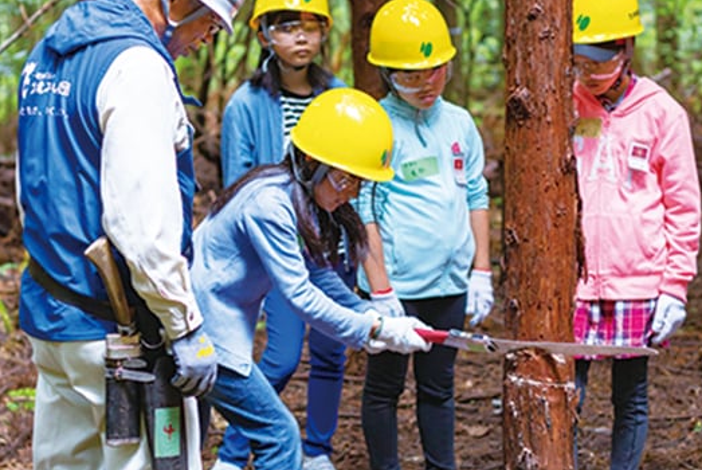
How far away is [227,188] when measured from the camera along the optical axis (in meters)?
3.59

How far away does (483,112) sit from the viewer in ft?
39.5

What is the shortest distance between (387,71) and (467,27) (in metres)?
5.91

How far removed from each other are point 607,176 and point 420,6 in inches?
39.1

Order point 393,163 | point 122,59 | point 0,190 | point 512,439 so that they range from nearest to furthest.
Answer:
point 122,59, point 512,439, point 393,163, point 0,190

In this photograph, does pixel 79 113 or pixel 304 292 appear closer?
pixel 79 113

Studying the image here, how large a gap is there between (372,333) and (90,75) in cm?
122

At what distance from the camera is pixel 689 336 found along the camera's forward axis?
6.27 metres

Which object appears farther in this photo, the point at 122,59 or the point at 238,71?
the point at 238,71

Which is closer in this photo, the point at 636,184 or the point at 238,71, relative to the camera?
the point at 636,184

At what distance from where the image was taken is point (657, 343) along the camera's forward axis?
3.73 metres

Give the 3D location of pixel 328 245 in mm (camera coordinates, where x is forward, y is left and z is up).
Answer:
(3471, 77, -34)

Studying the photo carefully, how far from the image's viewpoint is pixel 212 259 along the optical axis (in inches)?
130

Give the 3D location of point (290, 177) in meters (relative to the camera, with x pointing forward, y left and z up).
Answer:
(3.37, 0.20, 0.19)

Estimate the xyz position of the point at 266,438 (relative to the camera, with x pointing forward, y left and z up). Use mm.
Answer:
(3272, 270, -652)

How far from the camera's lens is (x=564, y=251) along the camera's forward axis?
3101 mm

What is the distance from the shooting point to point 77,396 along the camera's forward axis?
286 cm

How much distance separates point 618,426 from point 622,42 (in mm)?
1433

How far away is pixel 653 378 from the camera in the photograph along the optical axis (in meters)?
5.63

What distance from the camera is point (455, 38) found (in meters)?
10.2

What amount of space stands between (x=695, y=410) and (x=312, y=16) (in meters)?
2.72

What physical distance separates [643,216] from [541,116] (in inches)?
32.2

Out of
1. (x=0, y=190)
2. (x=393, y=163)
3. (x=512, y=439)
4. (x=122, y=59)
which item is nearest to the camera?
(x=122, y=59)
